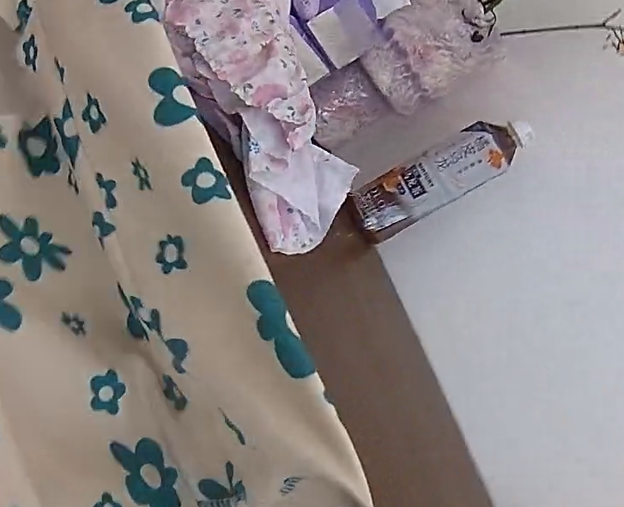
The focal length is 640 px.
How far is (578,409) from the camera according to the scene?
59.4 centimetres

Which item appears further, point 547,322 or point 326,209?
point 547,322

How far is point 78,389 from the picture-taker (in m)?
0.197

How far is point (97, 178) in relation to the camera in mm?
209

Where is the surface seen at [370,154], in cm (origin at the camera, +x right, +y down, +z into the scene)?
(6.8, -12.0, 76.8)

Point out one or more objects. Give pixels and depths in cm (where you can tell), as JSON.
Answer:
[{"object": "brown table", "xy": [370, 324]}, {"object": "pink floral cloth", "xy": [241, 7], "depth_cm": 46.0}]

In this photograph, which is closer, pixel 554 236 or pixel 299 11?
pixel 299 11

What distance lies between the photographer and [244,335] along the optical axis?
174mm

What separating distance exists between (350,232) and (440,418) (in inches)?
8.21

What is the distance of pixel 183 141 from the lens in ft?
0.617

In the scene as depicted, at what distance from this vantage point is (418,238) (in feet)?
2.369

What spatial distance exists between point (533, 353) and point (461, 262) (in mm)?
129

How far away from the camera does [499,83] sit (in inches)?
28.75

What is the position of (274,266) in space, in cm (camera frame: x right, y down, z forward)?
(-2.5, 0.8, 42.8)

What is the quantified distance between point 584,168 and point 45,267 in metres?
0.595

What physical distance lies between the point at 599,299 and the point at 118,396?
544 millimetres

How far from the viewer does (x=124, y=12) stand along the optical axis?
0.657ft
